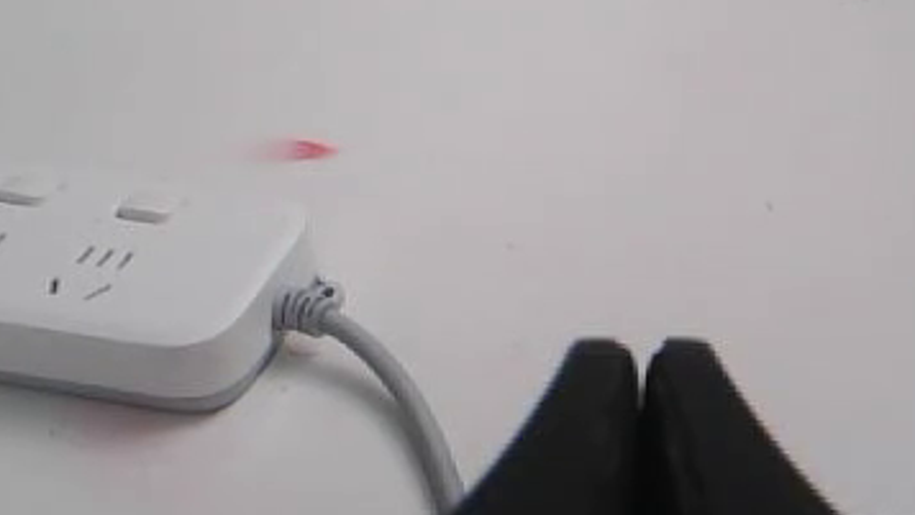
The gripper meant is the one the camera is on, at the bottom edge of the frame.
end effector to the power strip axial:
8.6 inches
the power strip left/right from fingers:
left 5.6 inches
